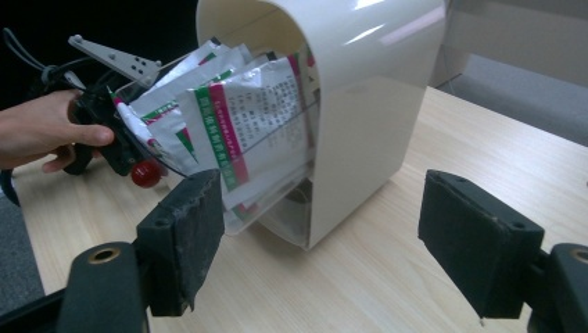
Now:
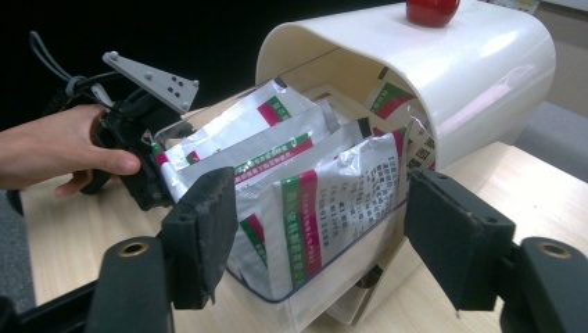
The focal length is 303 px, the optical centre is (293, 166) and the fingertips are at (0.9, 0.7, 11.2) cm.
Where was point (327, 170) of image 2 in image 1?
[231, 81]
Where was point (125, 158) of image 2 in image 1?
[100, 131]
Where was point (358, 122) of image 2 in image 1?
[267, 56]
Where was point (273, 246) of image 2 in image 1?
[199, 143]
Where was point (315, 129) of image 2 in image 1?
[236, 67]
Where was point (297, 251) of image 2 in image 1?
[220, 150]
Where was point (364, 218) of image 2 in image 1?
[273, 125]
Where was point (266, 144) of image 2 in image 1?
[197, 80]
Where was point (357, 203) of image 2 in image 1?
[265, 112]
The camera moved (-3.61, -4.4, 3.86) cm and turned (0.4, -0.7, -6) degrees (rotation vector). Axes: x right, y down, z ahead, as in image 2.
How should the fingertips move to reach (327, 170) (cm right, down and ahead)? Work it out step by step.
In image 1: (231, 81)
Lens distortion: small
Corrected for the turn = (231, 81) rotated by (-0.4, 0.7, 6) degrees = (244, 78)
Shift in y = 78 − 170 = -92 px
Pixels from centre = 78 − 166 = -88 px
Depth = (focal length × move down − pixels from centre × move ahead) / shift = (303 × (-4.4) − (-88) × 3.86) / (-92) = (-1333.2 − (-339.68)) / (-92) = -993.52 / (-92) = 10.8 cm
Right of the camera = (x − centre x) × depth / focal length = (327 − 293) × 10.8 / 303 = 1.2 cm
Down from the camera = (y − centre y) × depth / focal length = (170 − 166) × 10.8 / 303 = 0.1 cm
Offset = (right, down, depth) − fingertips = (1.2, 0.1, 10.8) − (0.9, 0.7, 11.2) = (0.3, -0.6, -0.4) cm
Between the fingers? yes
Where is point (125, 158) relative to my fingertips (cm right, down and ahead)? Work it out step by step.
In image 1: (100, 131)
Lens distortion: small
Corrected for the turn = (100, 131) rotated by (-0.4, 0.7, 6) degrees = (110, 114)
Shift in y = 114 − 158 = -44 px
Pixels from centre = 114 − 166 = -52 px
Depth = (focal length × move down − pixels from centre × move ahead) / shift = (303 × (-4.4) − (-52) × 3.86) / (-44) = (-1333.2 − (-200.72)) / (-44) = -1132.48 / (-44) = 25.7 cm
Right of the camera ≈ -14.4 cm
Down from the camera ≈ -0.6 cm
Offset = (right, down, depth) − fingertips = (-14.4, -0.6, 25.7) − (0.9, 0.7, 11.2) = (-15.3, -1.3, 14.5) cm
Between the fingers? no
